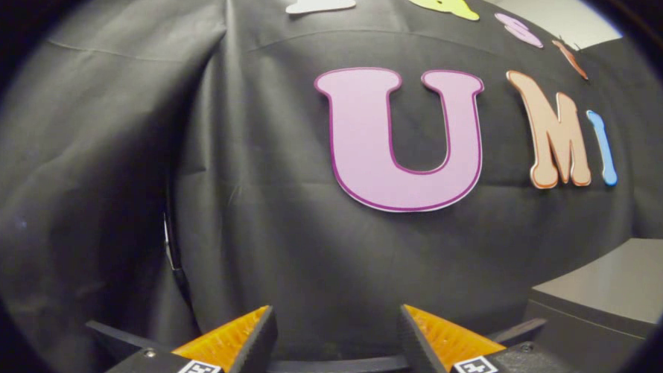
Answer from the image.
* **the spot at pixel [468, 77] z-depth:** 371 millimeters
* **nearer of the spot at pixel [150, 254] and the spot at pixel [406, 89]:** The spot at pixel [150, 254]
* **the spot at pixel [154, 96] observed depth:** 276 millimeters
